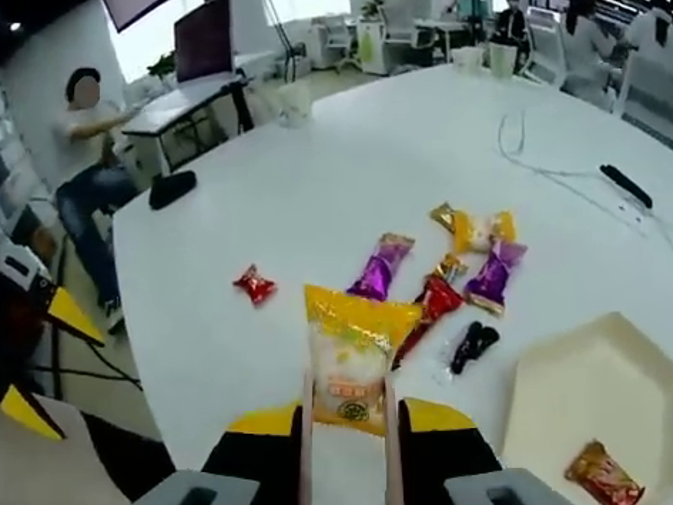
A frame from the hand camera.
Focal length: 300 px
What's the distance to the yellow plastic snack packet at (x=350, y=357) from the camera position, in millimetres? approx. 122 millimetres
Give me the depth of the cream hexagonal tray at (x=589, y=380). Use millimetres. approx. 169 millimetres
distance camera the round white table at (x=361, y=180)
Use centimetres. approx. 40.6 centimetres
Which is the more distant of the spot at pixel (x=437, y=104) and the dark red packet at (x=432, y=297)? the spot at pixel (x=437, y=104)
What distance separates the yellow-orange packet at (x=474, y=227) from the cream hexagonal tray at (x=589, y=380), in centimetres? approx. 19.1 centimetres
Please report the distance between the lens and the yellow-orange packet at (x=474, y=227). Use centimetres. approx. 28.8 centimetres
